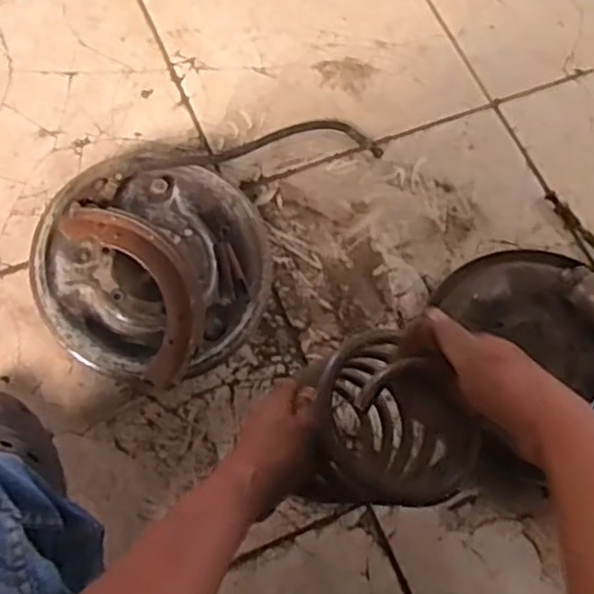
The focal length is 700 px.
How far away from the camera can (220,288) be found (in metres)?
0.821

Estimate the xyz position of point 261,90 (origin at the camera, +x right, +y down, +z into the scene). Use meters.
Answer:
(-0.049, -0.286, 0.953)

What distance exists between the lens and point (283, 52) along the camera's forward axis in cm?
97.1

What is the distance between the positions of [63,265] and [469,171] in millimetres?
549

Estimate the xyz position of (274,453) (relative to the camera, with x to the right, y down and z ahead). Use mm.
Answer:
(-17, 113, 513)

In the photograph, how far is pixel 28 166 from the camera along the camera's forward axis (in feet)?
2.827

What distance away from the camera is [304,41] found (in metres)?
0.982

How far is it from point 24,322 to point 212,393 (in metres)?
0.234

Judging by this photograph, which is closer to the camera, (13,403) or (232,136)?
(13,403)

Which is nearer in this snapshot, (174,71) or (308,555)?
(308,555)

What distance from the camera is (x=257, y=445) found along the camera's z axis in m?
0.509

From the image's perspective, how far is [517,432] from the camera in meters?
0.470

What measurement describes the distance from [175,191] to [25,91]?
27.2 cm

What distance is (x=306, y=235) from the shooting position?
0.892m

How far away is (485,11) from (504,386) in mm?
771

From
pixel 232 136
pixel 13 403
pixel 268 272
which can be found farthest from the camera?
pixel 232 136

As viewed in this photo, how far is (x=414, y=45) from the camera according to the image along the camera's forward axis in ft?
3.332

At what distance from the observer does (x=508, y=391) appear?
1.548 feet

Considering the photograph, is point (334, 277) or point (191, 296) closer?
point (191, 296)

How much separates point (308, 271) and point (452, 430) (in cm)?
38.3

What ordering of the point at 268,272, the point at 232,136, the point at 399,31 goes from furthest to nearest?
the point at 399,31
the point at 232,136
the point at 268,272

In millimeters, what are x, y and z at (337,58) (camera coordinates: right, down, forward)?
(56, -337, 983)

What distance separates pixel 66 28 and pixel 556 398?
810 millimetres
